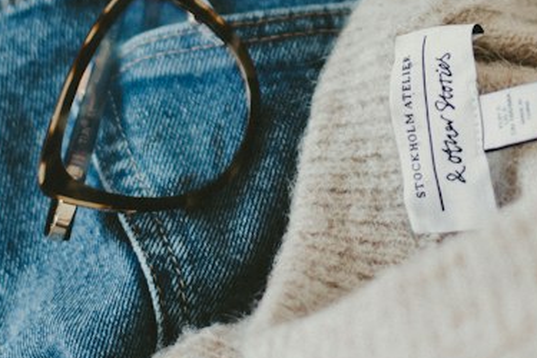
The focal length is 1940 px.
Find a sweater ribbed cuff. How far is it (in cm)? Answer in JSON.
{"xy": [453, 310], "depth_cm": 42.8}
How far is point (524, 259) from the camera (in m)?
0.430
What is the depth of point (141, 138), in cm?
53.2
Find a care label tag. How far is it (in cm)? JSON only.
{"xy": [441, 131], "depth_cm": 48.5}
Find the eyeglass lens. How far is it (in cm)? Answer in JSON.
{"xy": [156, 103], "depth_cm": 53.8}
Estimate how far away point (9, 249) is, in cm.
53.2
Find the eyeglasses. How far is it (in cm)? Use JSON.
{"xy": [168, 30], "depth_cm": 55.0}
